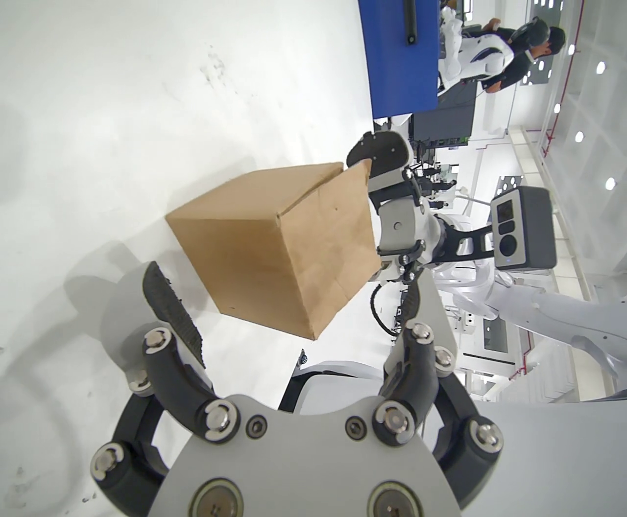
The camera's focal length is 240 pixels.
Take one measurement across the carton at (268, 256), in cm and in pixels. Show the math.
Actual size ≈ 11.8 cm
Opposite edges: (192, 264), (374, 246)
Apparent size = √((374 - 192)² + (264 - 246)²) = 183 px
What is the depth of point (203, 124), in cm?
14.5
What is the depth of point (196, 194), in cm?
14.7
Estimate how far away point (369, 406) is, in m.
0.062
